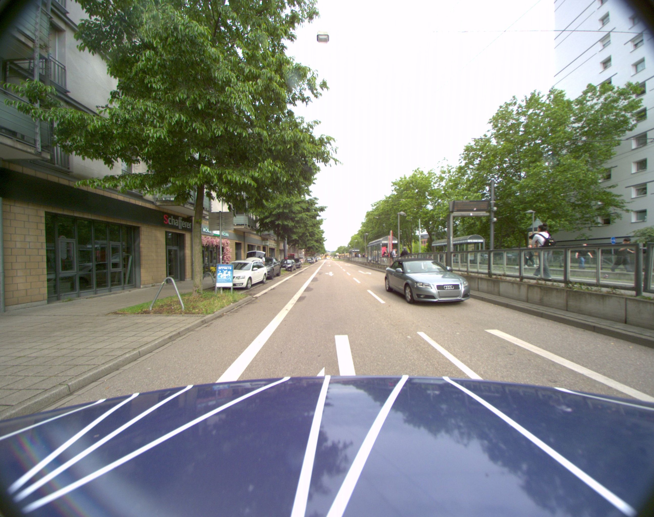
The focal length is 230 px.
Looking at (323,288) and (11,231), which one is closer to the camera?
(11,231)

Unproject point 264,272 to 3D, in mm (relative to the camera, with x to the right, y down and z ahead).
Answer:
(-3966, 722, 14368)

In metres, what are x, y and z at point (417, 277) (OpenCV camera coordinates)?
(2.96, 0.55, 7.61)

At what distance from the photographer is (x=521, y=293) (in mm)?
6262

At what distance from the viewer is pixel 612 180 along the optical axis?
27741mm

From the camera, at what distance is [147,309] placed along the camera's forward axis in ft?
23.6

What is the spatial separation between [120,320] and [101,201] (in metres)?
5.74

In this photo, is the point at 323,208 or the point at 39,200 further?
the point at 323,208

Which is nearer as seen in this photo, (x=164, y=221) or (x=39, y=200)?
(x=39, y=200)

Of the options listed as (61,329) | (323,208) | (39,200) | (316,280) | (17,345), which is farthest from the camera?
(323,208)

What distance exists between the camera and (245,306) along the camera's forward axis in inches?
332

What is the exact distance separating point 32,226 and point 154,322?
5.34 m

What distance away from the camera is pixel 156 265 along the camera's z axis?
39.3ft

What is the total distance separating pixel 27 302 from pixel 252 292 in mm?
7170

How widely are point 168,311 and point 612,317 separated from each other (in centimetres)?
1053

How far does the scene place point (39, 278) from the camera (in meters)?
7.11

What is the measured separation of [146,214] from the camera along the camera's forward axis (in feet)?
36.7

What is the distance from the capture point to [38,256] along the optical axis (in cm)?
709

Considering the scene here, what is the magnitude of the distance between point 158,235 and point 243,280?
209 inches

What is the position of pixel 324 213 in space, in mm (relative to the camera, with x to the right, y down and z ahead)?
(-442, -4915, 23922)

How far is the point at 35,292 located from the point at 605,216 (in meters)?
49.2

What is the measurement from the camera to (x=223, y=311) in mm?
7058

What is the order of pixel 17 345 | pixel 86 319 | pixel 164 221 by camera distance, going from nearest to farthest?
pixel 17 345 → pixel 86 319 → pixel 164 221
